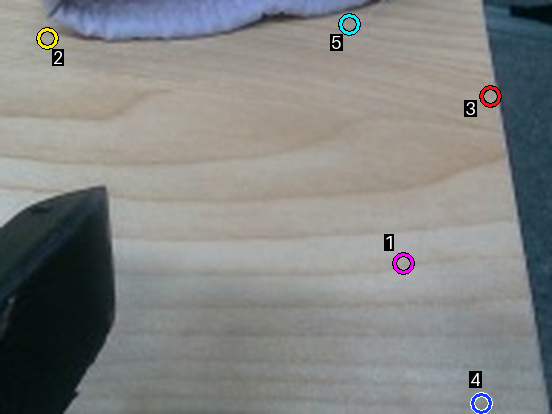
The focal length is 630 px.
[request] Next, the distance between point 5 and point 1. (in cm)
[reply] It's about 8.5 cm.
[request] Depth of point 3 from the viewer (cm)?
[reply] About 17.1 cm from the camera.
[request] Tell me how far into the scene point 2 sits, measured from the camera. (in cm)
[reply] It's about 17.2 cm away.
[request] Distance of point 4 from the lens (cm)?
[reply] The camera is 11.7 cm from point 4.
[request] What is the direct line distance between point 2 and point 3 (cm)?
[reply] Close to 12.3 cm.
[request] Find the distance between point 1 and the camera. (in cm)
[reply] Estimated at 13.4 cm.
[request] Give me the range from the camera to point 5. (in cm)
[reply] Its depth is about 18.6 cm.
